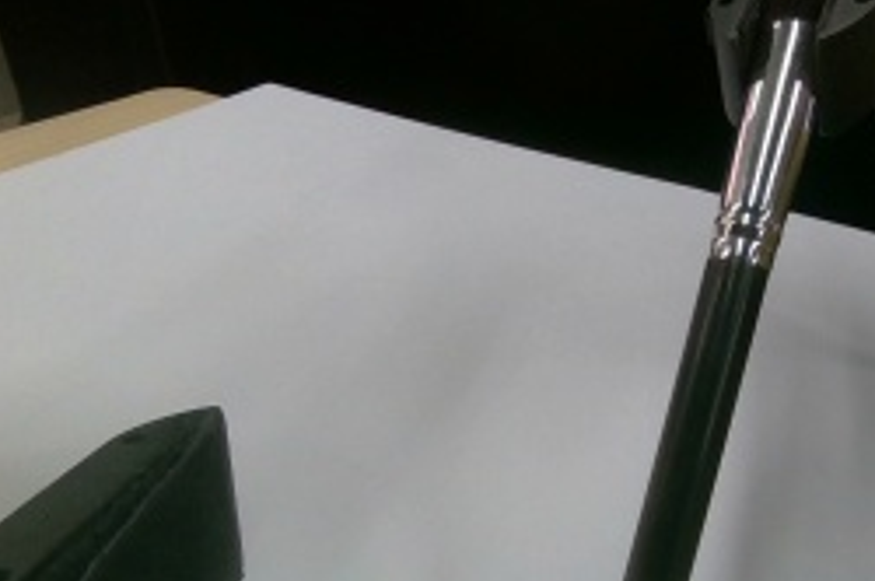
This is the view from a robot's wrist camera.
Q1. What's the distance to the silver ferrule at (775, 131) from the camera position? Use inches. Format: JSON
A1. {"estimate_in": 5.4}

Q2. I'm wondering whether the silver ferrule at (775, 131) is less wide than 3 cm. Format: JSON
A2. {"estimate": true}

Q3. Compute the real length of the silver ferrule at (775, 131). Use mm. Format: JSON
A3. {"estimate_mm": 45}

